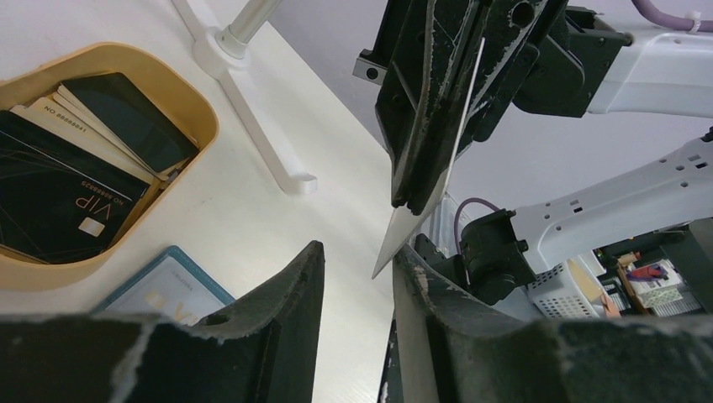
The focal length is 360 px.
Q1. Between the surface at (435, 30) and the surface at (257, 248), which is at greater depth?
A1. the surface at (257, 248)

Q2. farther from camera: the surface at (203, 49) than the surface at (462, 215)?
A2. no

Q3. What's the depth of the surface at (106, 164) in this frame?
A3. 24.0 centimetres

Q4. Estimate depth: the surface at (72, 93).
A4. 24.6 centimetres

Q5. how far is it the surface at (203, 49) to the surface at (257, 248)
A5. 22.4 centimetres

Q6. Roughly how far is the surface at (72, 93) from the surface at (355, 284) in the actual scene?
A6. 29.5 centimetres

Q7. is the camera less than 22 centimetres away from the surface at (355, 284)
A7. no

